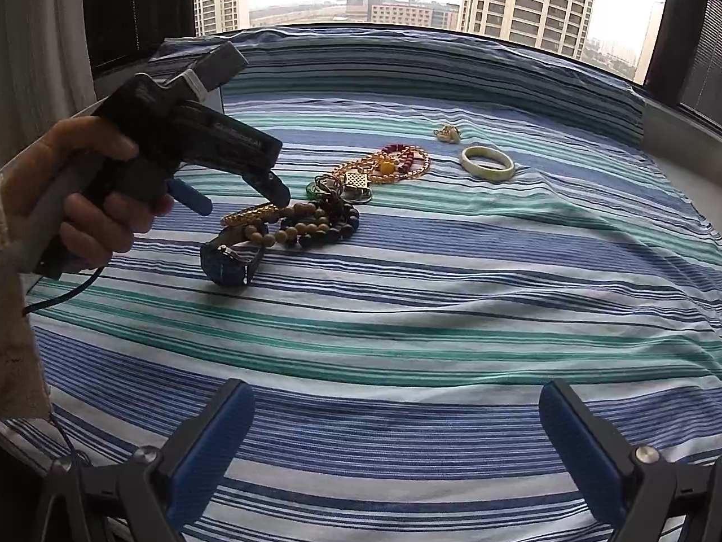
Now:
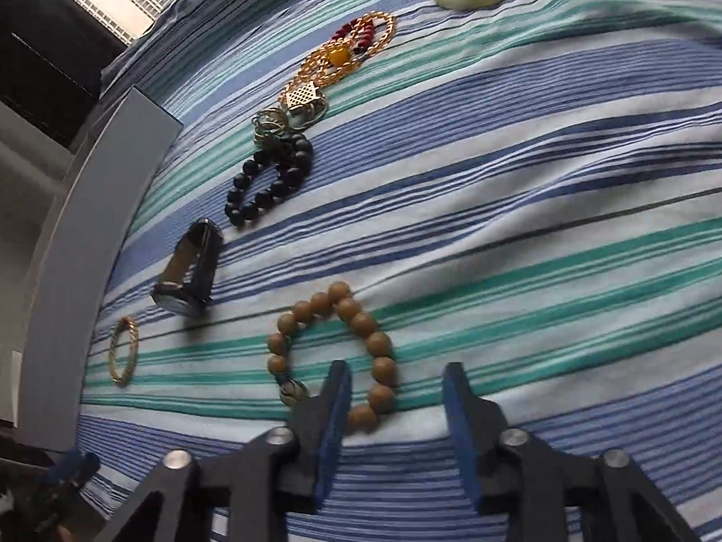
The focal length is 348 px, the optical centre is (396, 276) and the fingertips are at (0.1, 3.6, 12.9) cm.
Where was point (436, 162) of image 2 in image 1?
[439, 262]
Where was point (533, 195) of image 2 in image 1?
[492, 296]
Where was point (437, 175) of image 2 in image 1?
[439, 270]
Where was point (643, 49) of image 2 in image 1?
[577, 241]
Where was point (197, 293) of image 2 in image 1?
[250, 270]
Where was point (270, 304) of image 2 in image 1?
[304, 301]
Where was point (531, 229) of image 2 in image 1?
[487, 312]
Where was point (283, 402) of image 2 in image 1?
[300, 363]
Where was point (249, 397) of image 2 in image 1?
[268, 354]
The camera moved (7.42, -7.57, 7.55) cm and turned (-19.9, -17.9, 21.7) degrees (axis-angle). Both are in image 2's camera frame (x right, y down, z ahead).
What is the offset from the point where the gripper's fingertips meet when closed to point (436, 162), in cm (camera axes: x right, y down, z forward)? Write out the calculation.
Same point in image 1: (439, 262)
Lens distortion: small
Corrected for the turn = (439, 262) rotated by (19.9, 17.9, -21.7) degrees = (530, 87)
Shift in x = 530 - 436 = 94 px
Pixels from centre = 530 - 396 = 134 px
Depth = (focal length × move right - pixels from centre × move ahead) / shift = (348 × 7.42 - 134 × 7.55) / 94 = (2582.16 - 1011.7) / 94 = 1570.46 / 94 = 16.7 cm
Right of the camera ≈ 2.0 cm
Down from the camera ≈ -5.7 cm
Offset = (right, down, depth) - fingertips = (2.0, -5.7, 16.7) - (0.1, 3.6, 12.9) = (1.9, -9.3, 3.8) cm
Between the fingers? no
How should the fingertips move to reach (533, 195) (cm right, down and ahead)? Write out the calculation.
Same point in image 1: (492, 296)
Lens distortion: small
Corrected for the turn = (492, 296) rotated by (19.9, 17.9, -21.7) degrees = (609, 97)
Shift in y = 97 - 195 = -98 px
Pixels from centre = 97 - 276 = -179 px
Depth = (focal length × move down - pixels from centre × move ahead) / shift = (348 × (-7.57) - (-179) × 7.55) / (-98) = (-2634.36 - (-1351.45)) / (-98) = -1282.91 / (-98) = 13.1 cm
Right of the camera ≈ 5.6 cm
Down from the camera ≈ -3.3 cm
Offset = (right, down, depth) - fingertips = (5.6, -3.3, 13.1) - (0.1, 3.6, 12.9) = (5.5, -6.9, 0.2) cm
Between the fingers? no
